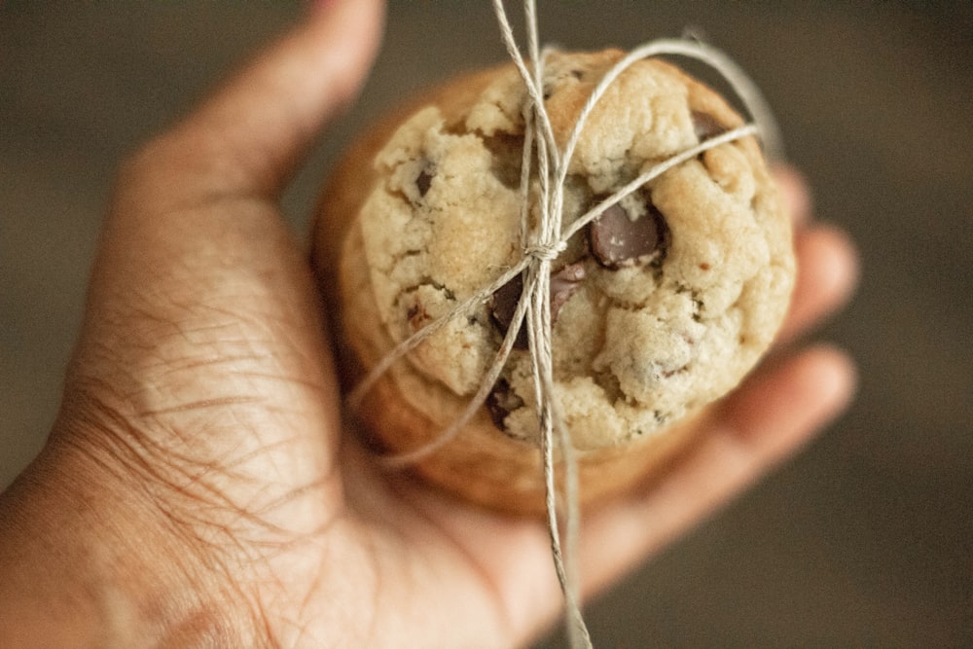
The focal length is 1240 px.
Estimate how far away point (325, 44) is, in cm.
23.9
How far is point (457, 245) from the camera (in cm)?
19.1
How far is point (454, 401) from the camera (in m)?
0.20
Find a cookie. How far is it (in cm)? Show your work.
Location: (605, 283)
Opposite edges: (337, 326), (784, 217)
Apparent size = √((784 - 337)² + (326 - 217)²) = 460 px
True size ≈ 7.2 cm
Depth = focal length × true size / apparent size = 1240 × 7.2 / 460 = 19.4 cm
